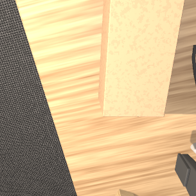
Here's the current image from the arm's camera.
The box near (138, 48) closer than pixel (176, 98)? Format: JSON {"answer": true}
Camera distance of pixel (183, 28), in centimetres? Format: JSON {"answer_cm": 30.0}
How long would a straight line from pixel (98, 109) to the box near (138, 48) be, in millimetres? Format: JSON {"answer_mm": 114}
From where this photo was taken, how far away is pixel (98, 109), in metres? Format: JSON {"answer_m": 0.329}
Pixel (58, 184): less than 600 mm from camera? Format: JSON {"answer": false}
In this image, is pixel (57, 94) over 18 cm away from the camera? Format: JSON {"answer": true}
